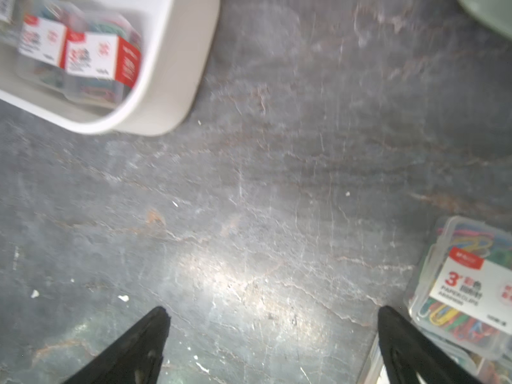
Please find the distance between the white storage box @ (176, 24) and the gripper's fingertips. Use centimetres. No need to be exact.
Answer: Roughly 16 centimetres.
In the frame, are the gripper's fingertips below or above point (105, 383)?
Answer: Above.
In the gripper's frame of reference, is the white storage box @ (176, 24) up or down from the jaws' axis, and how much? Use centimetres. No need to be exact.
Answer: Up: 11 centimetres.
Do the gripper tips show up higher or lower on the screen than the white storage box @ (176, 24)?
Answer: Lower.
